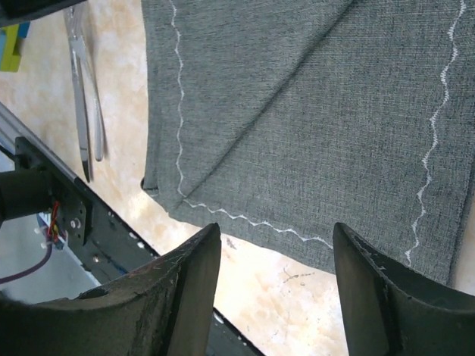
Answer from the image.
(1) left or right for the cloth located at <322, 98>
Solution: right
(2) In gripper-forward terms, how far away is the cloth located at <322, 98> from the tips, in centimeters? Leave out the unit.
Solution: 9.4
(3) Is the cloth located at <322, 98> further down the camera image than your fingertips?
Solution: no
